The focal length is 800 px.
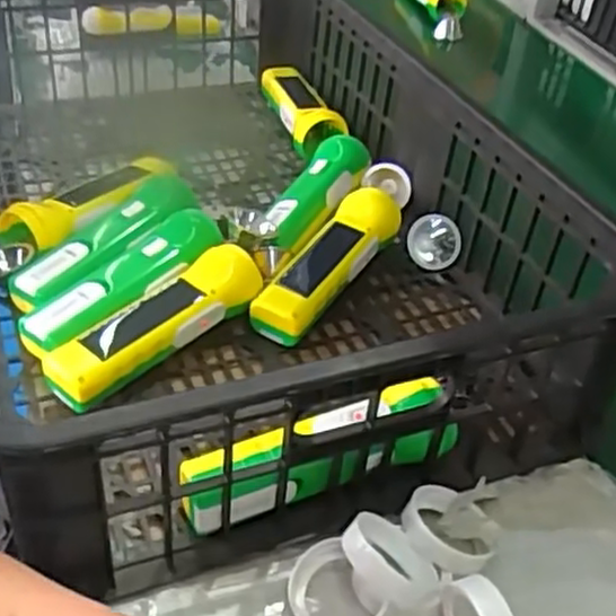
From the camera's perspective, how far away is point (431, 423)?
0.45 m

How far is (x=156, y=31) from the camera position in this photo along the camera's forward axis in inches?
37.86

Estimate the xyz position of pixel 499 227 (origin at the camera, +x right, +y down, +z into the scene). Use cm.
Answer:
(14.6, -6.2, 61.9)

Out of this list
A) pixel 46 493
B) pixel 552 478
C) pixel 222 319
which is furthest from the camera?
pixel 222 319

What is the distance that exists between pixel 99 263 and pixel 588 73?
0.88 metres

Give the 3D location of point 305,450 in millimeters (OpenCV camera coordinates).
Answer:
(-2, 74, 419)

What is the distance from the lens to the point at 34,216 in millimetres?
592

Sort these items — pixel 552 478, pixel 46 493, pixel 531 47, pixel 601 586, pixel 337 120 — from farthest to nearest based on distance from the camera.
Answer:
1. pixel 531 47
2. pixel 337 120
3. pixel 552 478
4. pixel 601 586
5. pixel 46 493

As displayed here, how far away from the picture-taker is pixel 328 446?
42.2 cm

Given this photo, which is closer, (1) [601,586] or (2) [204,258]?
(1) [601,586]

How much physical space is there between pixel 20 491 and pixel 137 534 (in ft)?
0.34

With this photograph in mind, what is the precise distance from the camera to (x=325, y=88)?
0.88 metres

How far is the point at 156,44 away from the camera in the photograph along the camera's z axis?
3.167ft

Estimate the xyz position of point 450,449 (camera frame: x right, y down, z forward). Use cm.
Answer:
(8.8, 8.8, 50.0)

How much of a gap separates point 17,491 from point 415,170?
1.522ft

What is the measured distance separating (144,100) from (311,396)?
0.61 m

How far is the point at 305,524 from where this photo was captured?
18.19 inches

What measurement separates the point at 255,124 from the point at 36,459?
58.9 cm

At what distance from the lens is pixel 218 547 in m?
0.45

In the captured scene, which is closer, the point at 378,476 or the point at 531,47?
the point at 378,476

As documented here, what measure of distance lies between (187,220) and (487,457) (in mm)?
284

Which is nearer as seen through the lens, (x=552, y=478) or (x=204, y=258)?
(x=552, y=478)

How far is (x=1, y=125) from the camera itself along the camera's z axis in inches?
31.75
